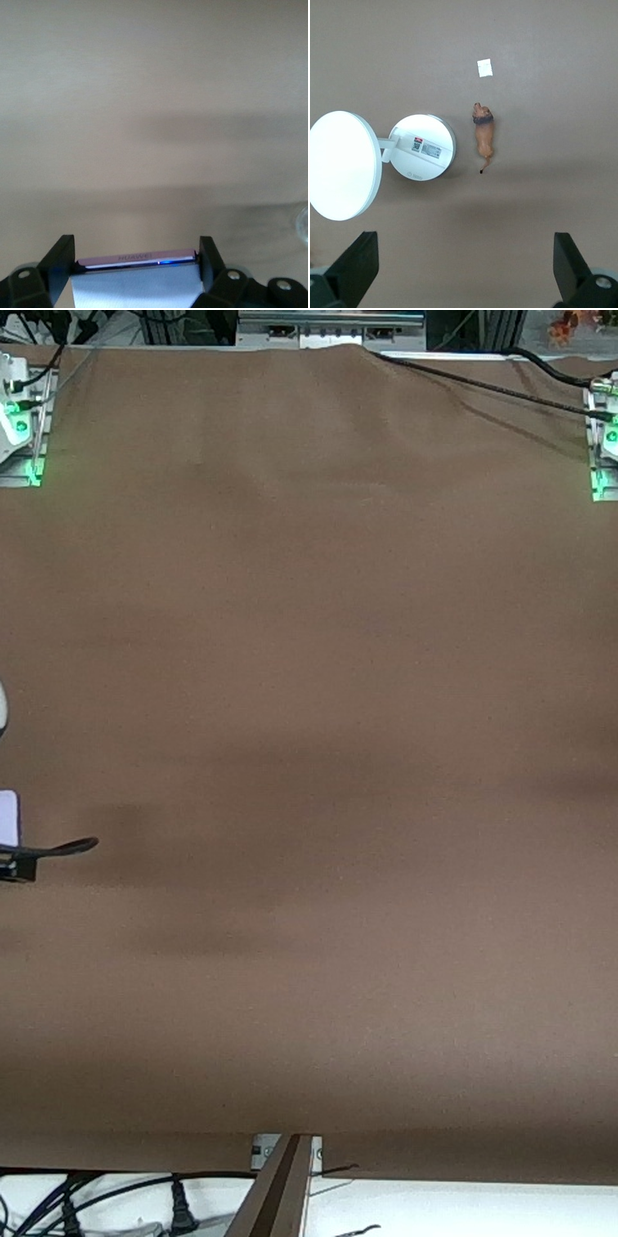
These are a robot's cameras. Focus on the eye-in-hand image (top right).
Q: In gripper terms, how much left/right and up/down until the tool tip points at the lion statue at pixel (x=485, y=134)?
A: 0.9 cm right and 2.1 cm up
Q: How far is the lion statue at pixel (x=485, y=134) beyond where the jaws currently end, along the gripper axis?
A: 32.9 cm
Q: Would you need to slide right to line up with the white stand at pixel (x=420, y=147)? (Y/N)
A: N
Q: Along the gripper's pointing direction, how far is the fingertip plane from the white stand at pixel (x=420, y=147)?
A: 36.5 cm
